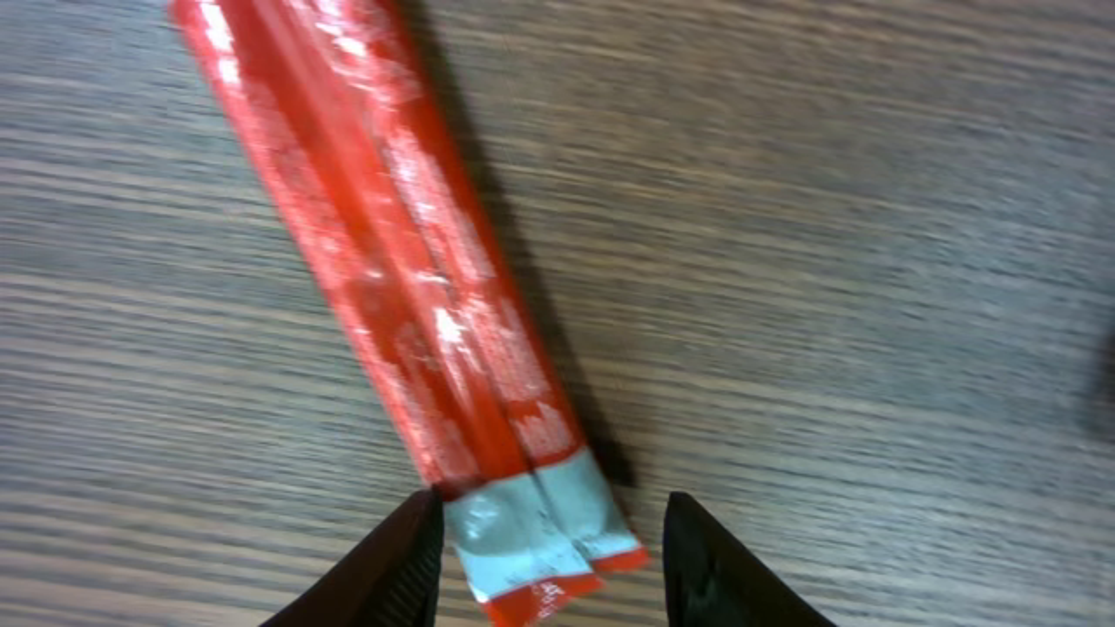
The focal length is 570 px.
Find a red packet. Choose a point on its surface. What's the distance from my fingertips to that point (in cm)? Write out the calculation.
Where the fingertips would meet: at (550, 519), depth ≈ 9.5 cm
Red packet: at (307, 61), depth ≈ 7.9 cm
Forward = object depth − fingertip depth = 7.9 − 9.5 = -1.6 cm
Right of the fingertips ≈ -3.4 cm
Down from the fingertips ≈ -7.0 cm
Distance = √(forward² + right² + down²) = √((-1.6)² + (-3.4)² + (-7.0)²) = 7.9 cm
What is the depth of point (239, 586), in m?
0.12
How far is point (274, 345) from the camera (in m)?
0.10
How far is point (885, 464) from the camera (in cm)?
10.1
